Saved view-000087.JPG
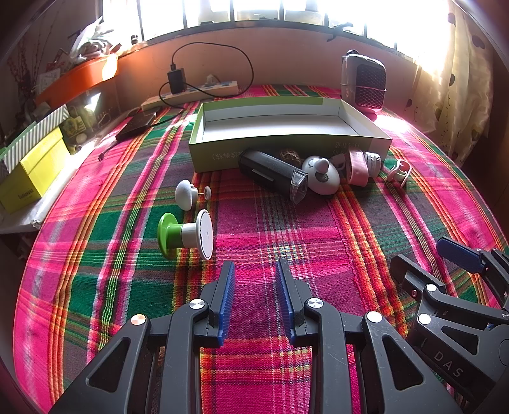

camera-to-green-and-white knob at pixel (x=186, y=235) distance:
11.8 centimeters
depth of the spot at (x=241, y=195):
17.5 centimeters
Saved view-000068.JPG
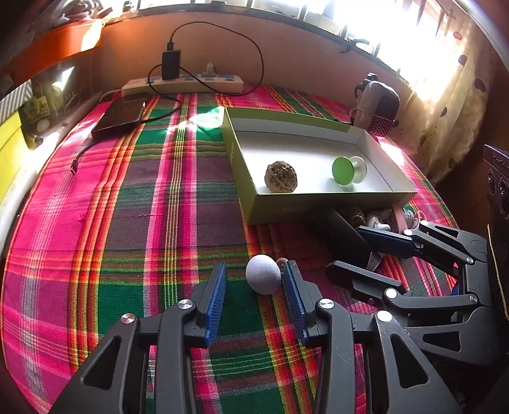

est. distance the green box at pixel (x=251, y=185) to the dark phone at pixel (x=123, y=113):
24.6 centimeters
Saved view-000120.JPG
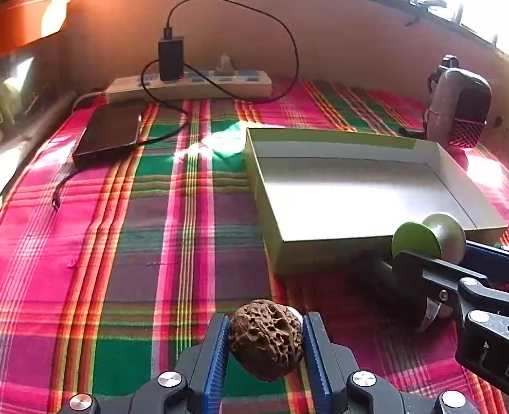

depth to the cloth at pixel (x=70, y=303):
16.7 centimeters
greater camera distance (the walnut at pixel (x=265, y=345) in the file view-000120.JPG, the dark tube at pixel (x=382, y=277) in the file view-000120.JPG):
the dark tube
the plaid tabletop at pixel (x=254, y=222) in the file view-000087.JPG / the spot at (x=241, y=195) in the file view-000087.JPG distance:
3.4 centimeters
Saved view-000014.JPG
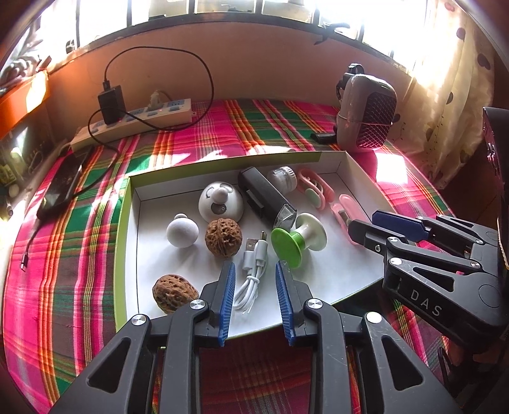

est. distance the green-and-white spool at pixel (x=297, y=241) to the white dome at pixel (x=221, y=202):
6.9 centimeters
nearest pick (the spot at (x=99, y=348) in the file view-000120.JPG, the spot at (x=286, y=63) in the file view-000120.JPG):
the spot at (x=99, y=348) in the file view-000120.JPG
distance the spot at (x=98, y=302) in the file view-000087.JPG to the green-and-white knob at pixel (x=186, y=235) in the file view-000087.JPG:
10.0 centimeters
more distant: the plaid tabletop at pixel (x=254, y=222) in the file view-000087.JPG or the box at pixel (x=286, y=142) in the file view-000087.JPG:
the box
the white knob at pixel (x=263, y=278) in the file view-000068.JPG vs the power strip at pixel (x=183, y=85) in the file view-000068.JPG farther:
the power strip
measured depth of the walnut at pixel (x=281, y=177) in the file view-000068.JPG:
16.1 centimeters
